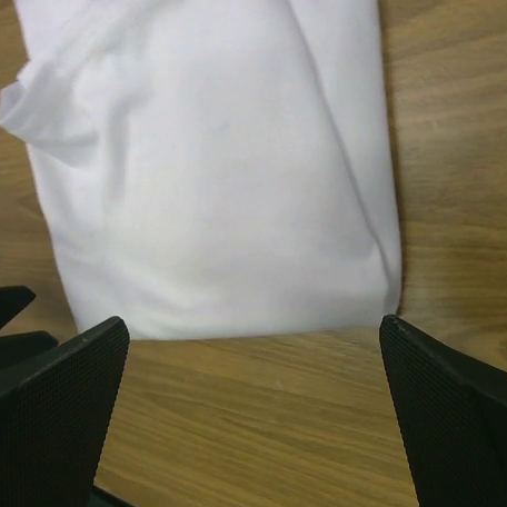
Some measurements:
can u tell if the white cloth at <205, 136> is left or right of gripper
It's left for the white cloth at <205, 136>.
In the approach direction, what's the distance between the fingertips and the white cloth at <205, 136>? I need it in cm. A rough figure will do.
10cm more.
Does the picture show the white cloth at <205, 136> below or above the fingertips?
The white cloth at <205, 136> appears above the fingertips in the picture.
